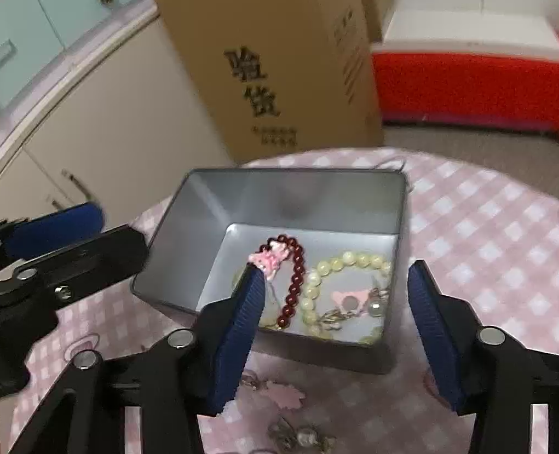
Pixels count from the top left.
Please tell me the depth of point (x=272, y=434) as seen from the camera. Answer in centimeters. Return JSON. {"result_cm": 17.4}
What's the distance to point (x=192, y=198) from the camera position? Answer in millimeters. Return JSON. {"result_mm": 230}
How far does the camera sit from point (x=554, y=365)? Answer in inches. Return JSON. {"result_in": 2.2}
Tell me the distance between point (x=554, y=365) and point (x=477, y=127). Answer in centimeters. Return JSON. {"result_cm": 133.0}
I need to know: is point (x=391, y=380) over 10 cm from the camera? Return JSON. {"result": true}
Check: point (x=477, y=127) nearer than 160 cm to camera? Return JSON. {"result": true}
